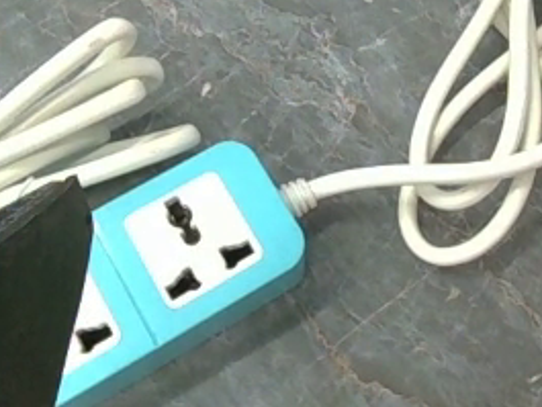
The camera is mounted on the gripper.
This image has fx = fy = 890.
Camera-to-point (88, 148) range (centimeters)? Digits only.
29.4
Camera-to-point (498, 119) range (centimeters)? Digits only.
33.1
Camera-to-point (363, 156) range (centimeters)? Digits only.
32.9
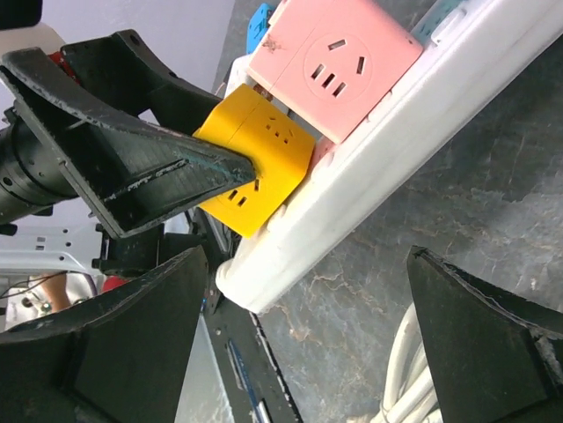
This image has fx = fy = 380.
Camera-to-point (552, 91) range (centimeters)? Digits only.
17.5
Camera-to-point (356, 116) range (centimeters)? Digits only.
17.1
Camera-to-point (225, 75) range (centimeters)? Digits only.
68.2
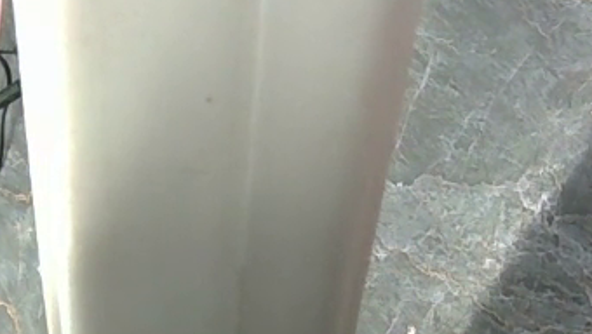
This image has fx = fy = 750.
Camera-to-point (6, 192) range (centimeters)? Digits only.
38.5
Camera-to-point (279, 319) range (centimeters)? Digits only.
6.9
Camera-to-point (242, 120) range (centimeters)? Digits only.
6.0
